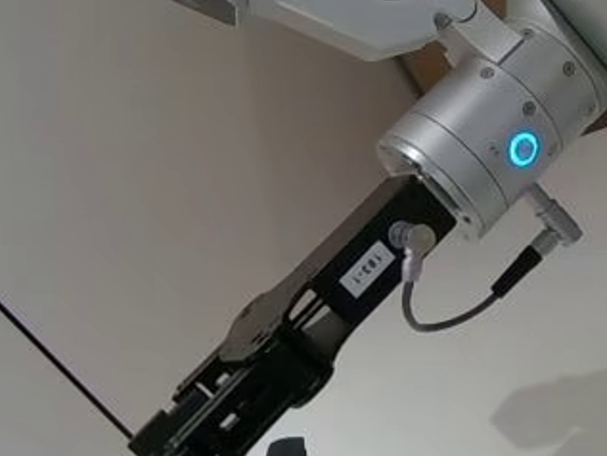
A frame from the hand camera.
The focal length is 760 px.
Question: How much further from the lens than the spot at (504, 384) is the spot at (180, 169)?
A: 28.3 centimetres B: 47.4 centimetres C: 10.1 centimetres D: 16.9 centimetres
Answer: D

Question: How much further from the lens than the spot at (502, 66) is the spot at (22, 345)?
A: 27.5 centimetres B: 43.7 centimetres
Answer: A

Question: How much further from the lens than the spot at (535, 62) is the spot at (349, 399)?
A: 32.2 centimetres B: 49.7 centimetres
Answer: A

